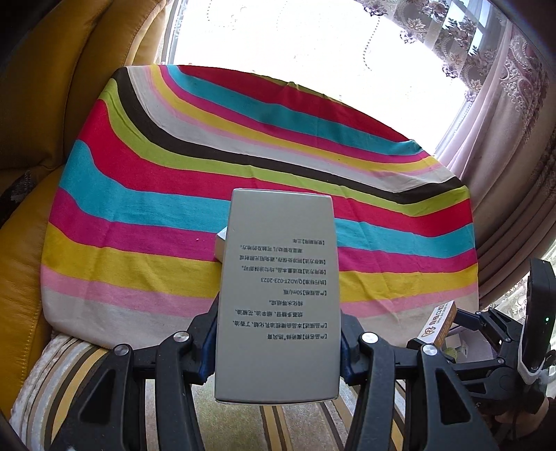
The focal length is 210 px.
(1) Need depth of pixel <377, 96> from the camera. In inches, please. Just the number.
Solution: 19.5
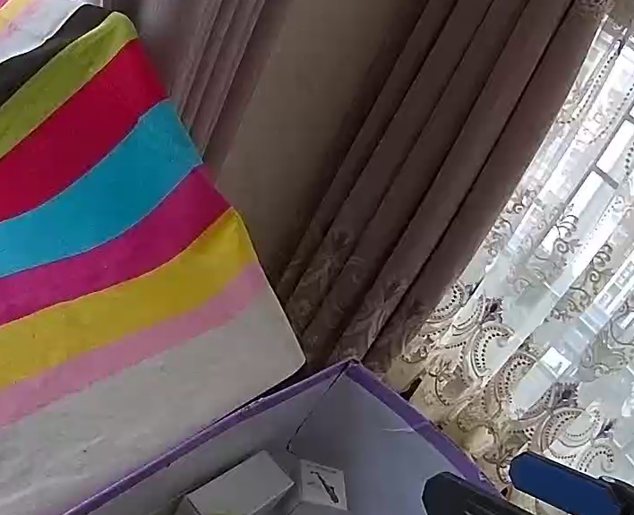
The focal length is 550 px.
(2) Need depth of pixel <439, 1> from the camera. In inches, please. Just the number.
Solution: 34.1
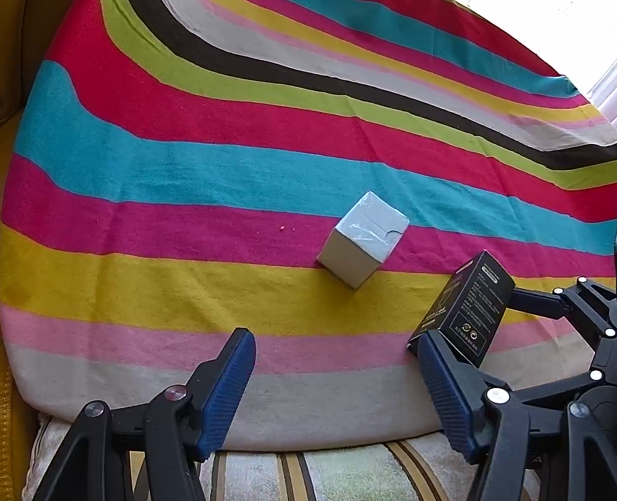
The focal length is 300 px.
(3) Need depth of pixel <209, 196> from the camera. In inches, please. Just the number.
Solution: 7.9
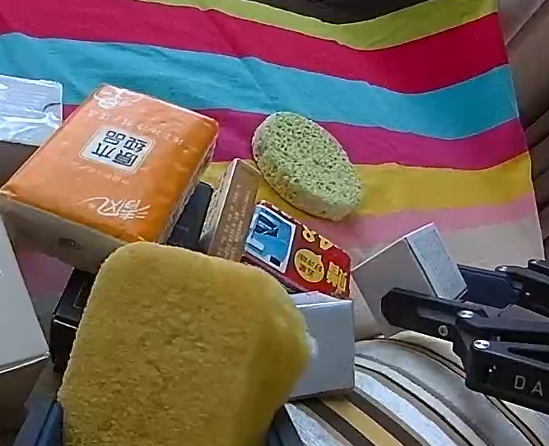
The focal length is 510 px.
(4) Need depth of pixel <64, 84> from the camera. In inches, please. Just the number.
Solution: 9.9
